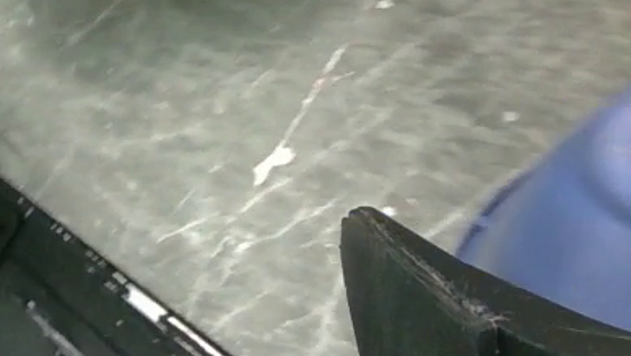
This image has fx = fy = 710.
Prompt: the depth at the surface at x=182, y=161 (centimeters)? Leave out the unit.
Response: 50.1

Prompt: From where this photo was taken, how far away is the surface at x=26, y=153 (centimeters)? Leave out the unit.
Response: 52.6

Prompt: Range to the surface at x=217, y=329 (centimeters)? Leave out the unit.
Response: 47.6

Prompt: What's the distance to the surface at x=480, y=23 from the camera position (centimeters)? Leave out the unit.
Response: 47.9

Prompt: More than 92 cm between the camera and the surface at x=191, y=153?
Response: no

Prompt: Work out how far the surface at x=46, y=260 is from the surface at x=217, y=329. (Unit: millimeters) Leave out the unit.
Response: 142

